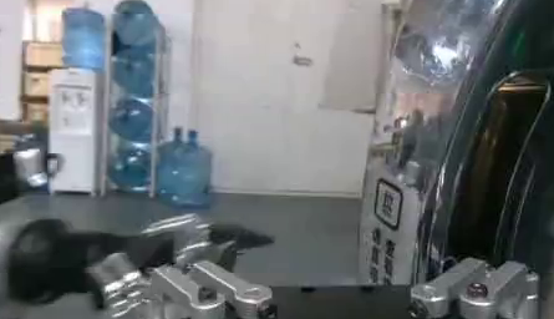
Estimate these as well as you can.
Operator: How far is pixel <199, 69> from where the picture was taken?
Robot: 3.40 metres
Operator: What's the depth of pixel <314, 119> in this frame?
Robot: 3.41 metres
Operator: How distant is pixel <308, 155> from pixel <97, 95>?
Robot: 1.70 metres
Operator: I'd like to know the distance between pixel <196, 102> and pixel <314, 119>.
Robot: 0.99 metres
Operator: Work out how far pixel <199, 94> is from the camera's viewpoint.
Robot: 3.41 metres
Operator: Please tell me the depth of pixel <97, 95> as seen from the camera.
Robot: 3.14 metres
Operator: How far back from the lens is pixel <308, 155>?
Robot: 3.43 metres
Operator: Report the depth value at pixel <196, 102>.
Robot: 3.42 metres
